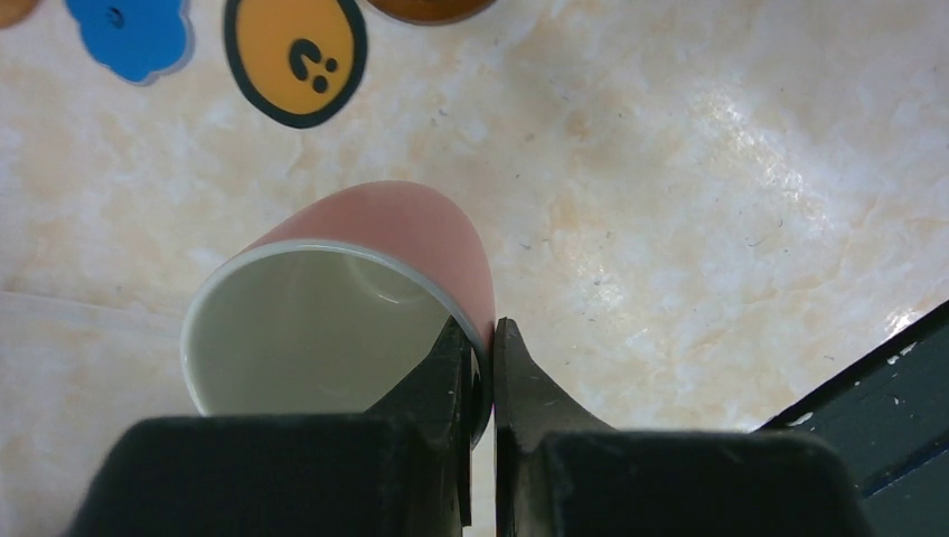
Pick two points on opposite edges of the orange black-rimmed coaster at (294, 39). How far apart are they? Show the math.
True span ~ 7.9 cm
Opposite edges: (229, 64), (364, 64)
Span in pixels = 364 - 229 = 135 px
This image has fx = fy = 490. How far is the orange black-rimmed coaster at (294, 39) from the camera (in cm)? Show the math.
Distance = focal length * true span / span in pixels = 490 * 7.9 / 135 = 28.7 cm
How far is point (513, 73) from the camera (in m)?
0.26
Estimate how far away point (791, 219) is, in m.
0.26
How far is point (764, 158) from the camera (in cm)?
25.6
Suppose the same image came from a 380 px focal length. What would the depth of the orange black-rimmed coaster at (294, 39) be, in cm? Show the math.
Distance = focal length * true span / span in pixels = 380 * 7.9 / 135 = 22.2 cm
